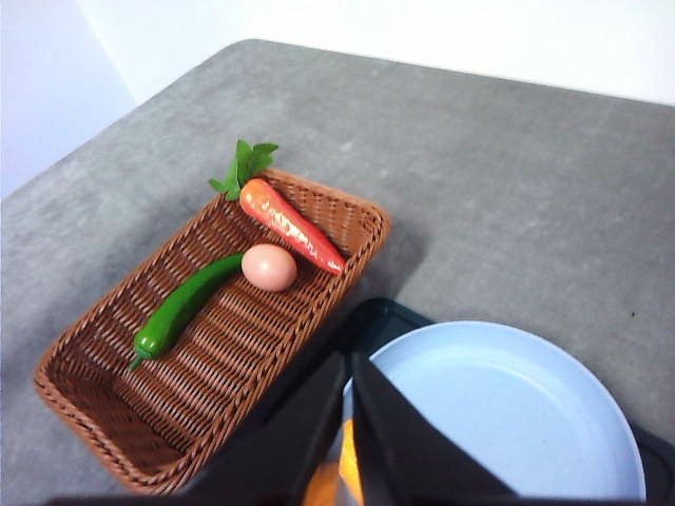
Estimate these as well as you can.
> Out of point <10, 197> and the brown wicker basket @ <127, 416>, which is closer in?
I'd say the brown wicker basket @ <127, 416>.
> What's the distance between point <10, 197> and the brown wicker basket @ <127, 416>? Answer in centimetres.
It's about 51.5 cm.
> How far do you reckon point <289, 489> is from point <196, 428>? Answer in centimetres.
Close to 35.3 cm.
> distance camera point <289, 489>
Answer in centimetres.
Roughly 6.6 cm from the viewpoint.
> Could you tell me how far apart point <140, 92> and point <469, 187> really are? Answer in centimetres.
About 116.4 cm, straight-line.
